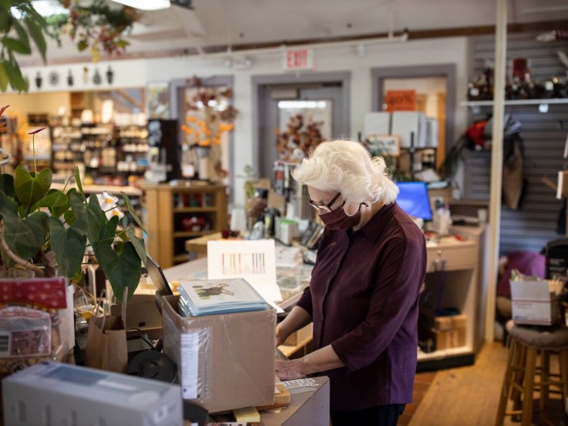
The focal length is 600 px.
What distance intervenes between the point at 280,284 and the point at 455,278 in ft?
7.80

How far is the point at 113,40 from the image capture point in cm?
701

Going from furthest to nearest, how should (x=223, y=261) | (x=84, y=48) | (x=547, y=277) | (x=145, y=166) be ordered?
1. (x=145, y=166)
2. (x=84, y=48)
3. (x=547, y=277)
4. (x=223, y=261)

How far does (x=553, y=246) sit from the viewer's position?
472 cm

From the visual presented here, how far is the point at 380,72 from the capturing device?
739 cm

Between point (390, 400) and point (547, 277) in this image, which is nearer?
point (390, 400)

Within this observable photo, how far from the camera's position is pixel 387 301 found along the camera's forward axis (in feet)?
6.64

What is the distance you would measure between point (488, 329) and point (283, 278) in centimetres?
290

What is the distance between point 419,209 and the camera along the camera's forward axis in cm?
498

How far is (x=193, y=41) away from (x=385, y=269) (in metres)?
7.02

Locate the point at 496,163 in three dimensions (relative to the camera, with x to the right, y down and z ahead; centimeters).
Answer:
(193, -45, 544)

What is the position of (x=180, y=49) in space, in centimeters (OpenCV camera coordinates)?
(-149, -236, 877)

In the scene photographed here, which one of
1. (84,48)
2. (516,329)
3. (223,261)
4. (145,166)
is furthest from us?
(145,166)

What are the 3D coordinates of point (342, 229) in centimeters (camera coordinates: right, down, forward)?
(22, 6, 223)

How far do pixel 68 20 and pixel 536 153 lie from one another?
17.5 ft

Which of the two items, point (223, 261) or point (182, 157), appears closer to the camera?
point (223, 261)

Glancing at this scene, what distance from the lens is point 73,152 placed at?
12336mm

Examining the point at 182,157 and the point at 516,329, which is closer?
the point at 516,329

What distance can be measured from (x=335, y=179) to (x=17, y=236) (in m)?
1.05

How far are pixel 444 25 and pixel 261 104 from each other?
2697 millimetres

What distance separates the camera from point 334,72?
7720 millimetres

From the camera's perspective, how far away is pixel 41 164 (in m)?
12.4

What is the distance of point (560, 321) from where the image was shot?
12.0 ft
